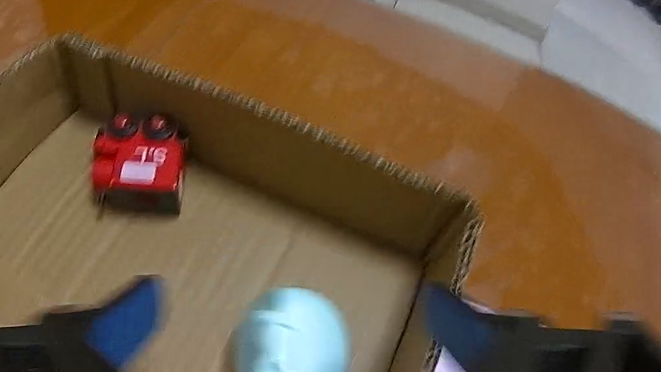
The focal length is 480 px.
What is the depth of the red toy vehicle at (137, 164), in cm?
26.4
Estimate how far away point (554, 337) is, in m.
0.086
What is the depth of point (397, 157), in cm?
32.2
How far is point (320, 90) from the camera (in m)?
0.352
